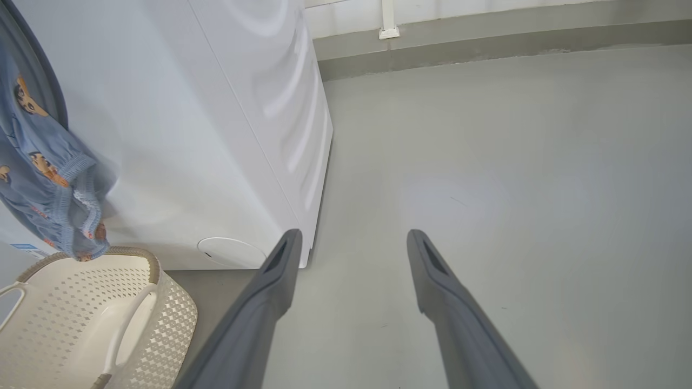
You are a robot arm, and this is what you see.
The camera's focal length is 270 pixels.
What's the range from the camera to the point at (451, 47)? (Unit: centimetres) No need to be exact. ~81 centimetres
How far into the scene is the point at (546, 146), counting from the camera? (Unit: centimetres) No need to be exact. ~55 centimetres
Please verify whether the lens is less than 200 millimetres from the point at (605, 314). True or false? False
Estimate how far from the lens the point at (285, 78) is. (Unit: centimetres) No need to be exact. ~39 centimetres
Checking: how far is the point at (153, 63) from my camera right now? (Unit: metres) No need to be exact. ~0.20 metres
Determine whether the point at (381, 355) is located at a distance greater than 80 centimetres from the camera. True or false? False
